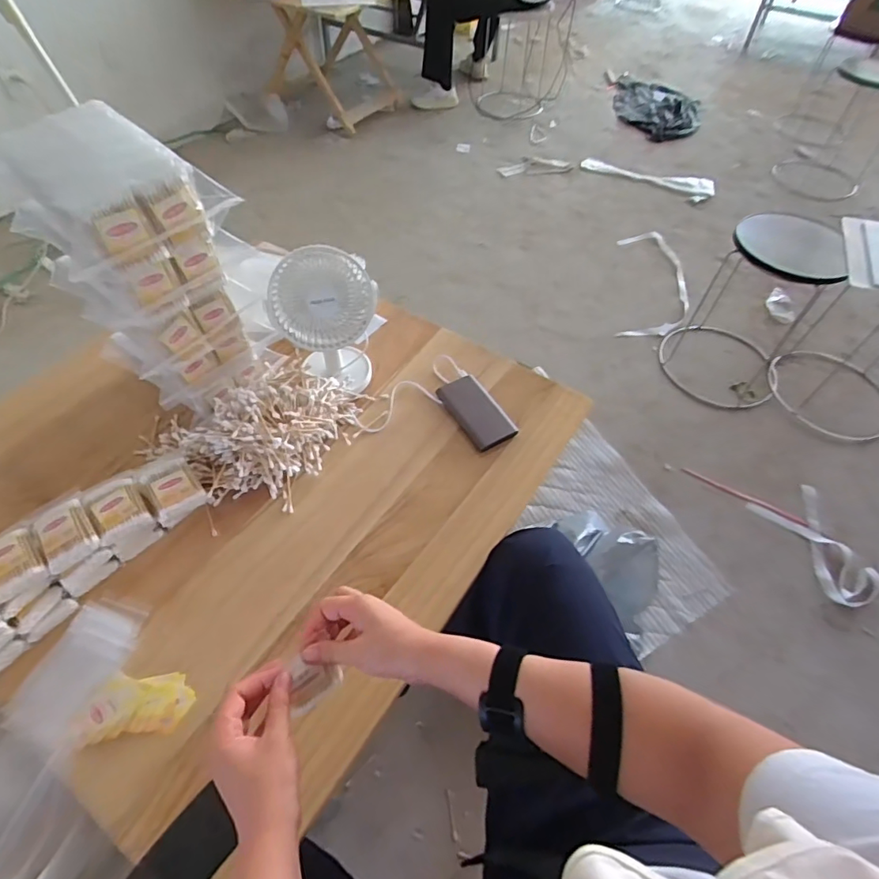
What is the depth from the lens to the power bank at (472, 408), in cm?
80.0
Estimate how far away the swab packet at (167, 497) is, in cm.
65.5
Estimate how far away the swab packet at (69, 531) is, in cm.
60.3
